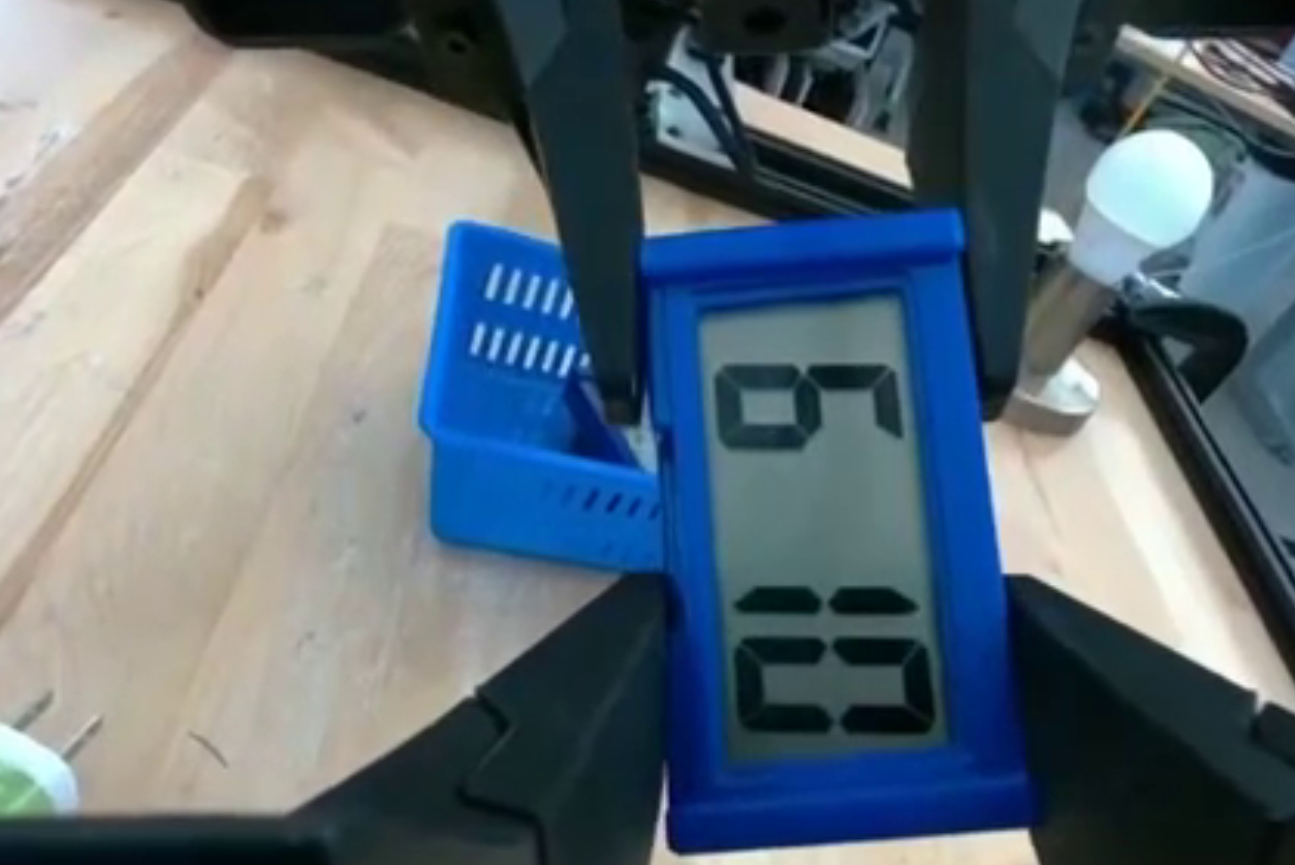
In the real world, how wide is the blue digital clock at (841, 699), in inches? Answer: Approx. 1.3 inches.
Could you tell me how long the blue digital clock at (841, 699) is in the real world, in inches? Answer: Approx. 2.4 inches.
